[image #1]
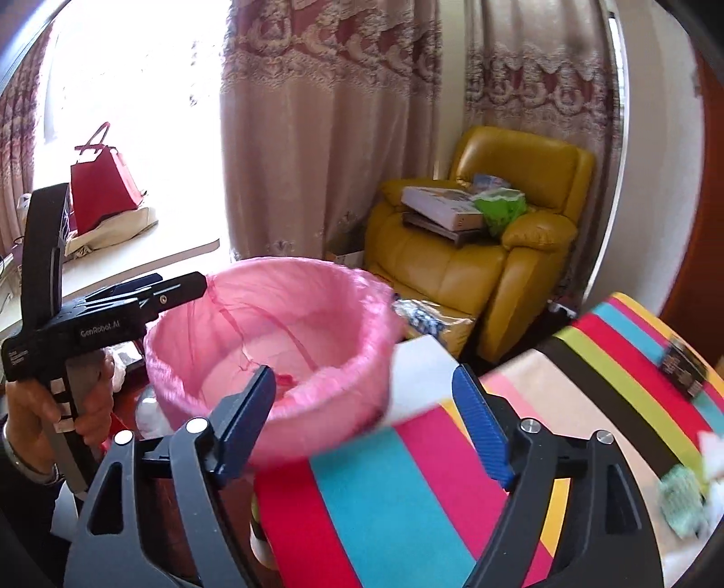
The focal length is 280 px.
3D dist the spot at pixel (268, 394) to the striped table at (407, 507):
12 centimetres
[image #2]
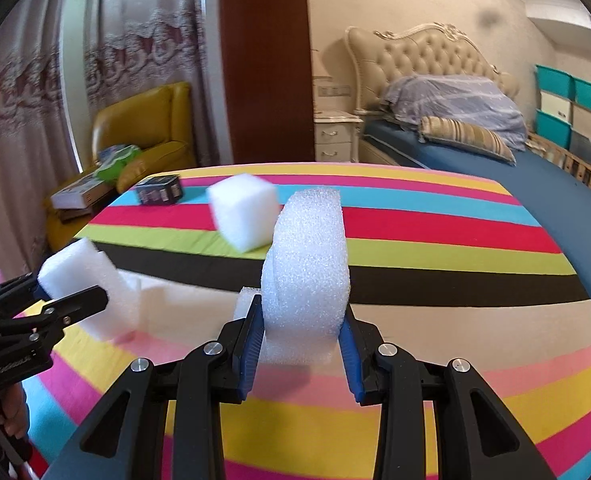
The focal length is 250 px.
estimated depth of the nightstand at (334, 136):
152 centimetres
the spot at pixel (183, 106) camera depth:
131 centimetres
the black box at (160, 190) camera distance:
34 centimetres
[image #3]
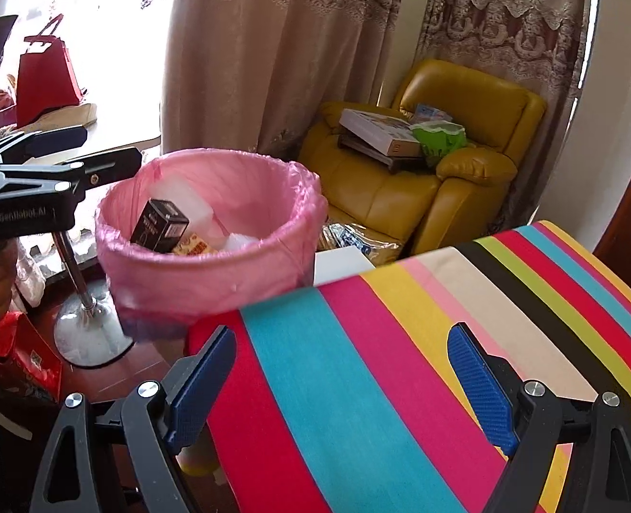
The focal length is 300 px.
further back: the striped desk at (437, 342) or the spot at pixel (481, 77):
The spot at pixel (481, 77)
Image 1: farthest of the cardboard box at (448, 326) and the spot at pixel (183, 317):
The cardboard box at (448, 326)
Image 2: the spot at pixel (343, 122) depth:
148 centimetres
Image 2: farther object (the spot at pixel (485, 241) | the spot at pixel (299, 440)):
The spot at pixel (485, 241)
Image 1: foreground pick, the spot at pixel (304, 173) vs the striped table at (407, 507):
The striped table at (407, 507)
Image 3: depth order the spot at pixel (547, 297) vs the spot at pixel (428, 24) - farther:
The spot at pixel (428, 24)
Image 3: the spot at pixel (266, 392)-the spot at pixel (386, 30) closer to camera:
The spot at pixel (266, 392)
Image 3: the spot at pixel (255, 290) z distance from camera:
23 centimetres
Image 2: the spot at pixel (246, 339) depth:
8 centimetres
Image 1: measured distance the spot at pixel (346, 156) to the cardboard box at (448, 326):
92 centimetres
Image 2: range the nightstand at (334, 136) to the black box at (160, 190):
140 centimetres
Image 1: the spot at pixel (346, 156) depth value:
123 centimetres
